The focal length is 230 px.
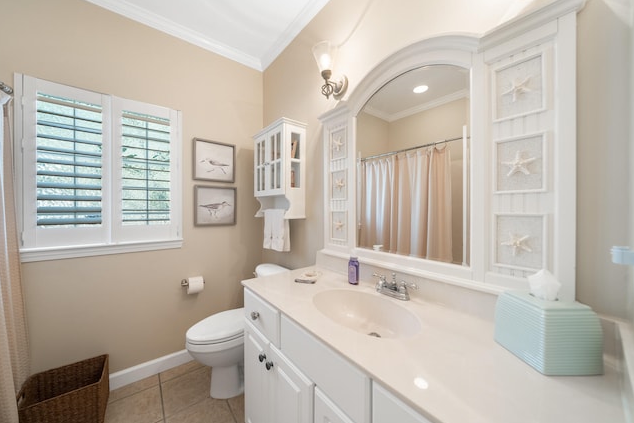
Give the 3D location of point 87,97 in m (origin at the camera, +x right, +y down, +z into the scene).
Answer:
(-1.54, -0.76, 1.51)

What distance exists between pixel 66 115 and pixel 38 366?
1577mm

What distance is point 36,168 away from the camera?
53.9 inches

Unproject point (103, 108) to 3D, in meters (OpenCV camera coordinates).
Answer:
(-1.47, -0.71, 1.56)

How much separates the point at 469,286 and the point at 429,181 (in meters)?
0.47

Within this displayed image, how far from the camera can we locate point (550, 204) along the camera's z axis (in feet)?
2.33

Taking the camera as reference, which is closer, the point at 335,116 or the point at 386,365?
the point at 386,365

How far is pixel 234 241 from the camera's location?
2.12 m

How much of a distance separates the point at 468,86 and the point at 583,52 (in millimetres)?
296

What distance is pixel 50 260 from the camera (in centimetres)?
142

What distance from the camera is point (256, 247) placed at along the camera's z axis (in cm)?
226

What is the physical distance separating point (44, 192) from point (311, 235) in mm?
1700

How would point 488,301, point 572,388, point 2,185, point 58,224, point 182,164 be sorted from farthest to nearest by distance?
point 182,164 → point 58,224 → point 2,185 → point 488,301 → point 572,388

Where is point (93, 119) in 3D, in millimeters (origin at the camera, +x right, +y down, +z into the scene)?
(-1514, -624, 1529)

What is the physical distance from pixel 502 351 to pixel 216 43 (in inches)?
106

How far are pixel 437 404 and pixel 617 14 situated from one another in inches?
44.9

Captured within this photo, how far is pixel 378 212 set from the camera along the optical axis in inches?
49.2

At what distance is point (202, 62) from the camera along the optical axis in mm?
1943

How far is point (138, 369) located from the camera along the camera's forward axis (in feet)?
5.49

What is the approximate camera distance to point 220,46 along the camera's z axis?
78.7 inches

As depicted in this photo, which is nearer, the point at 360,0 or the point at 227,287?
the point at 360,0

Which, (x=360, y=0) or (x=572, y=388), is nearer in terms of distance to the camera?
(x=572, y=388)

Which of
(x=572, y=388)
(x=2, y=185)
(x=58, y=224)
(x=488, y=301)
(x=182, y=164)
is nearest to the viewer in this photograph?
(x=572, y=388)
